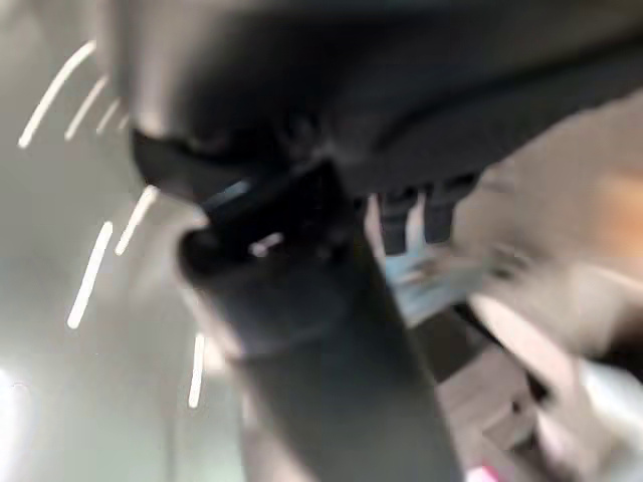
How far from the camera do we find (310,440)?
74mm

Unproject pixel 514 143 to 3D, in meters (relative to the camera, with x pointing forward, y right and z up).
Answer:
(0.068, 0.043, 0.024)

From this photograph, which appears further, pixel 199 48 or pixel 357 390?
pixel 357 390

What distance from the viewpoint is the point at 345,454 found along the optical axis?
0.247 ft

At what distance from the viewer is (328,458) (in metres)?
0.076

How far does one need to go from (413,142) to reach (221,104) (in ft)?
0.131

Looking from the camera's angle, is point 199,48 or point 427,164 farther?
point 427,164

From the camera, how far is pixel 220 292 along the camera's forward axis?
63 mm

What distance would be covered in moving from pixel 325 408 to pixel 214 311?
0.113ft

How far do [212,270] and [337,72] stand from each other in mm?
45

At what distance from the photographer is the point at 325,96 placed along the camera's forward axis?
0.186 ft

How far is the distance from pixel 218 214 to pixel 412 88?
0.045 m

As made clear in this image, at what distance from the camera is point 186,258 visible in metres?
0.065

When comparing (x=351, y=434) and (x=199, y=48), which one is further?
(x=351, y=434)

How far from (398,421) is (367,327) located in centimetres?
2.5

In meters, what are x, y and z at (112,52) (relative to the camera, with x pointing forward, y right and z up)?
(0.053, -0.036, 0.035)

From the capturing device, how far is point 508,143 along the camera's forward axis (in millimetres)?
67

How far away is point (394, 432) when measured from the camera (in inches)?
2.89

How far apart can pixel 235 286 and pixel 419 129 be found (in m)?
0.051

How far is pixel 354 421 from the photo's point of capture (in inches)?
2.85

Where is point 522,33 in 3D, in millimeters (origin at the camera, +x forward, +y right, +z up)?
(50, 34, 36)
